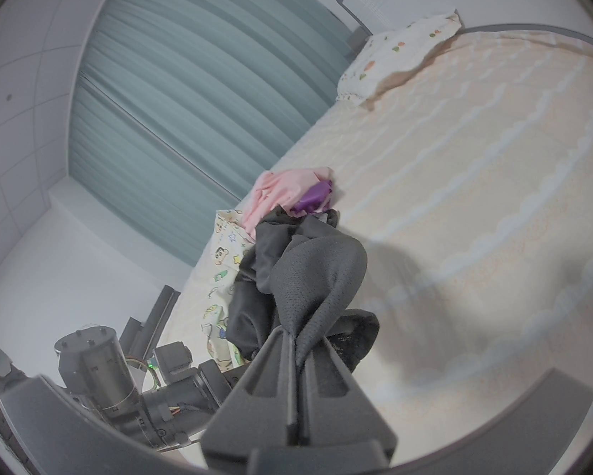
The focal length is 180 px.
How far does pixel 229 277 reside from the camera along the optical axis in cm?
37.5

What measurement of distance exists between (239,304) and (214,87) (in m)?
1.627

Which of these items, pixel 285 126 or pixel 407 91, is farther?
pixel 285 126

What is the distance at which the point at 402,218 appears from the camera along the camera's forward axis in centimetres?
19.5

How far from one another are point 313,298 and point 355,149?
39.2 centimetres

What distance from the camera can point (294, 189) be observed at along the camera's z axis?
1.047 feet

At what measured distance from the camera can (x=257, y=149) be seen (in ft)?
4.810

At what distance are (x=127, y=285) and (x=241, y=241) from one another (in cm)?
297.7

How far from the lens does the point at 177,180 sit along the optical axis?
1.680 metres

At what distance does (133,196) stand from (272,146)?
6.300 feet

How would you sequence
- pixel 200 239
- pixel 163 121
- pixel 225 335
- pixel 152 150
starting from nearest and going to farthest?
pixel 225 335 → pixel 163 121 → pixel 152 150 → pixel 200 239

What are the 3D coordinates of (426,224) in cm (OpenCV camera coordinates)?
(13.3, -1.2, 16.5)

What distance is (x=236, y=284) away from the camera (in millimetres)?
317

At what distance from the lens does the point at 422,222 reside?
17.0 centimetres

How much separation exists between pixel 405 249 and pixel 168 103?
6.392 ft

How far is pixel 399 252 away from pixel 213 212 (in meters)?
2.064

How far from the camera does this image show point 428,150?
207 millimetres

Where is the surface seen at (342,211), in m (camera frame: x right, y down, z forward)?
(0.076, -0.042, 0.294)

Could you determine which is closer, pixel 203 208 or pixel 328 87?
pixel 328 87

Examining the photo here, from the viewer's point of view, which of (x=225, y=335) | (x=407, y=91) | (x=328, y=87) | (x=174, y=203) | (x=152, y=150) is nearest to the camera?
(x=225, y=335)

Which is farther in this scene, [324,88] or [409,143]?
[324,88]

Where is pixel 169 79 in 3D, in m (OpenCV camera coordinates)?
(-1.044, -1.299, 1.016)

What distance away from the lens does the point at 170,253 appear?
8.145 ft
